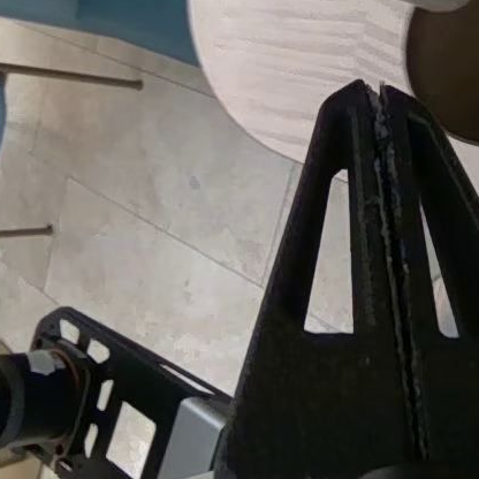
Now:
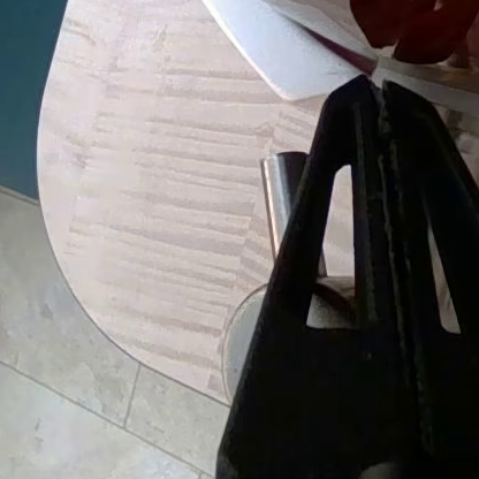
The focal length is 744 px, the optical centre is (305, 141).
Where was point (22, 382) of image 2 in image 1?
[174, 245]
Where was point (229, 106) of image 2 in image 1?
out of view
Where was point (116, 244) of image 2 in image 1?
[253, 54]
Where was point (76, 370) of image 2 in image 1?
[221, 235]
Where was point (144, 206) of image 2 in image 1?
[276, 20]
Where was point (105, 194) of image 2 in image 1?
[244, 12]
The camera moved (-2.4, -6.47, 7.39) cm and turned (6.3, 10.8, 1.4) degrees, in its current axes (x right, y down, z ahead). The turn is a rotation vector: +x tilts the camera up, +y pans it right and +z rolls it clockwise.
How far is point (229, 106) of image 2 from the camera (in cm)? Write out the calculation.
In image 1: out of view, so can't triangulate
Depth by eye ≈ 41.7 cm
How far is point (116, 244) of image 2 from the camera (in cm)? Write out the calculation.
In image 1: (253, 54)
Lens distortion: small
Without the rotation = (253, 54) rotated by (-6.3, -10.8, -1.4) degrees = (108, 138)
Disparity in y = 138 - 244 = -106 px
Pixels from centre = 138 - 141 = -3 px
Depth = (focal length × move down - pixels from centre × move ahead) / disparity = (744 × (-6.47) - (-3) × 7.39) / (-106) = (-4813.68 - (-22.17)) / (-106) = -4791.51 / (-106) = 45.2 cm
